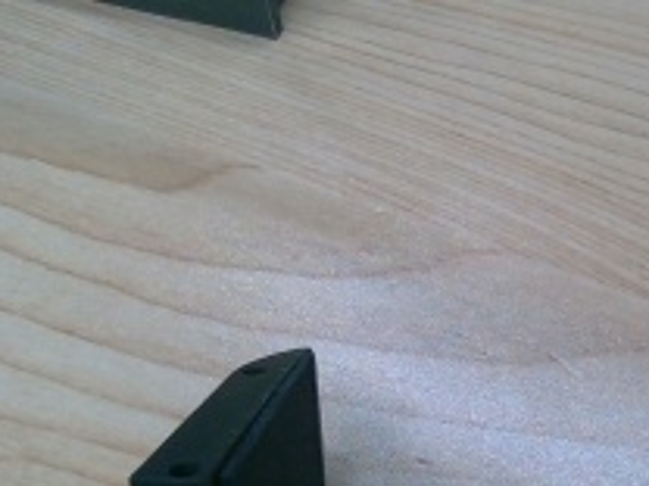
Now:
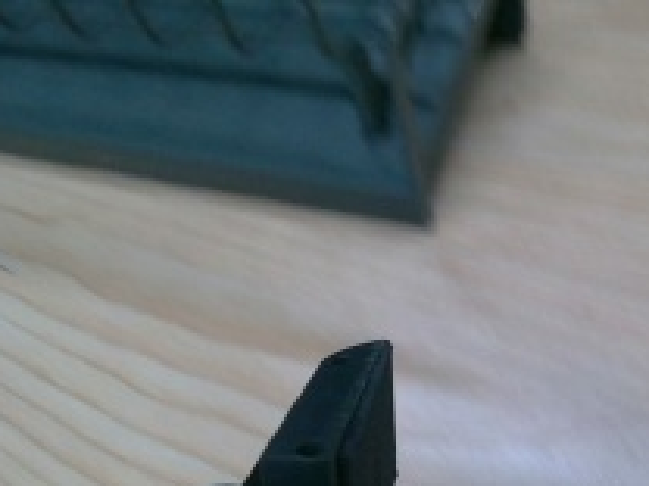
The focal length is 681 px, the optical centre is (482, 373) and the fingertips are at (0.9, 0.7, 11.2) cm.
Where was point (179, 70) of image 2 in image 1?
out of view
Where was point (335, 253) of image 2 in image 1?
[153, 57]
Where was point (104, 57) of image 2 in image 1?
out of view
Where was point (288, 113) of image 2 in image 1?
out of view
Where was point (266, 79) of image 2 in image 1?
out of view
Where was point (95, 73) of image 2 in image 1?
out of view
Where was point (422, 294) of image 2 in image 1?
[265, 109]
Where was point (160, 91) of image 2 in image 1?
out of view
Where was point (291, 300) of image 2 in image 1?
[92, 107]
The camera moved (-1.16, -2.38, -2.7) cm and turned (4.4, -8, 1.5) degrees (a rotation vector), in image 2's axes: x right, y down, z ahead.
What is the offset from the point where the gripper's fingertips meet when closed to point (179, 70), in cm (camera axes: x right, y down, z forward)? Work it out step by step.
Match in image 1: out of view, so can't triangulate
Depth by eye ≈ 21.1 cm
Right of the camera ≈ -9.5 cm
Down from the camera ≈ -9.5 cm
From the fingertips = (right, down, depth) − fingertips = (-9.5, -9.5, 21.1) − (0.9, 0.7, 11.2) = (-10.4, -10.2, 9.9) cm
Between the fingers? no
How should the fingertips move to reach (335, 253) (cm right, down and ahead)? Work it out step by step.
Match in image 1: (153, 57)
Lens distortion: small
Without the rotation = (153, 57) rotated by (-4.4, 8, -1.5) degrees = (265, 140)
Disparity in y = 140 − 253 = -113 px
Pixels from centre = 140 − 373 = -233 px
Depth = (focal length × move down − pixels from centre × move ahead) / disparity = (681 × (-2.38) − (-233) × (-2.7)) / (-113) = (-1620.78 − 629.1) / (-113) = -2249.88 / (-113) = 19.9 cm
Right of the camera = (x − centre x) × depth / focal length = (335 − 482) × 19.9 / 681 = -4.3 cm
Down from the camera = (y − centre y) × depth / focal length = (253 − 373) × 19.9 / 681 = -3.5 cm
From the fingertips = (right, down, depth) − fingertips = (-4.3, -3.5, 19.9) − (0.9, 0.7, 11.2) = (-5.2, -4.2, 8.7) cm
Between the fingers? no
